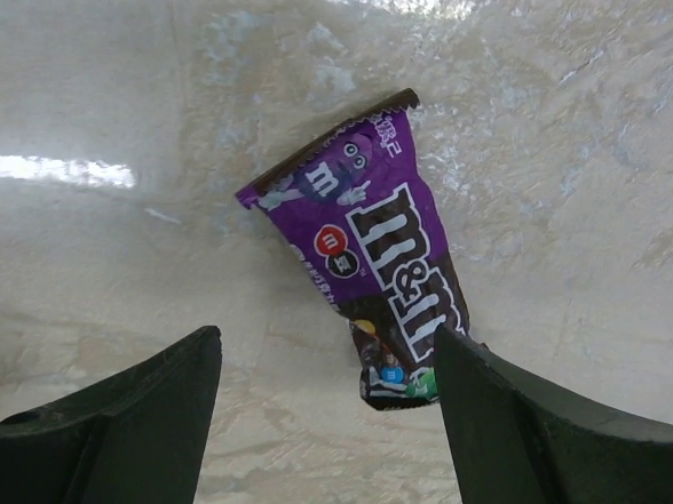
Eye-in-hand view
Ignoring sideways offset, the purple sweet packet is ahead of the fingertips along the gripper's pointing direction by 1.1in.
